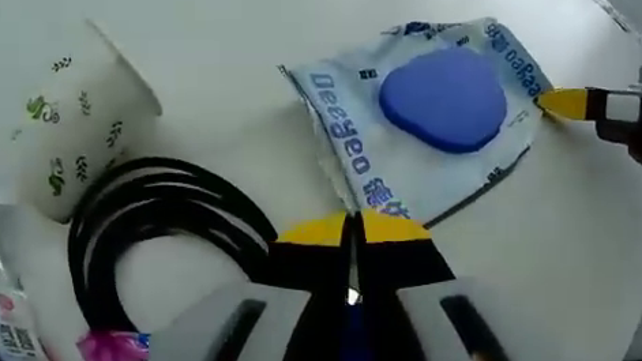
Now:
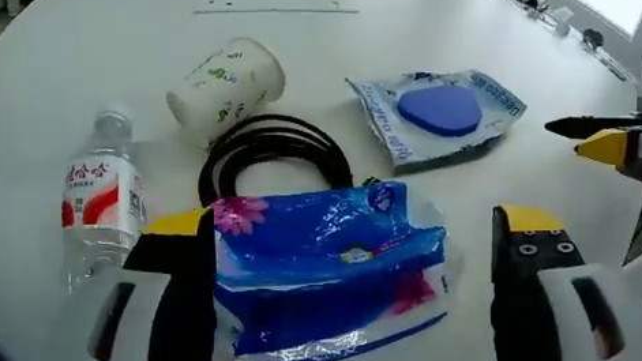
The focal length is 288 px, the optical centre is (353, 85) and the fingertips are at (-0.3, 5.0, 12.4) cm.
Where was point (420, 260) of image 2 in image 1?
out of view
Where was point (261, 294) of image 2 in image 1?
out of view
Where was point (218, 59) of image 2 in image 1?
[42, 76]
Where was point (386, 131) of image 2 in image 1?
[359, 174]
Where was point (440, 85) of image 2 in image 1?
[443, 47]
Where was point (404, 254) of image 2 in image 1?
out of view
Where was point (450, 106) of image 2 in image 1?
[463, 93]
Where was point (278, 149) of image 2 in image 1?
[160, 218]
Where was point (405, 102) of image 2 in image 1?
[390, 92]
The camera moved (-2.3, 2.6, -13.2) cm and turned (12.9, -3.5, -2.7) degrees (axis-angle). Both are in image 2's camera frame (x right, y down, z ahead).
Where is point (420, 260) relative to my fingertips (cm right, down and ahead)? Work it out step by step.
Same point in image 1: out of view, so can't triangulate
Depth by eye ≈ 13.0 cm
Right of the camera ≈ 3.6 cm
Down from the camera ≈ 9.4 cm
Offset = (right, down, depth) − fingertips = (3.6, 9.4, 13.0) − (-0.3, 5.0, 12.4) = (3.9, 4.4, 0.6) cm
Between the fingers? no
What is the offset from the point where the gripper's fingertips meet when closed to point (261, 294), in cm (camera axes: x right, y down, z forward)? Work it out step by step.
Same point in image 1: out of view, so can't triangulate
Depth by eye ≈ 10.7 cm
Right of the camera ≈ -4.5 cm
Down from the camera ≈ 10.2 cm
Offset = (right, down, depth) − fingertips = (-4.5, 10.2, 10.7) − (-0.3, 5.0, 12.4) = (-4.2, 5.2, -1.7) cm
Between the fingers? no
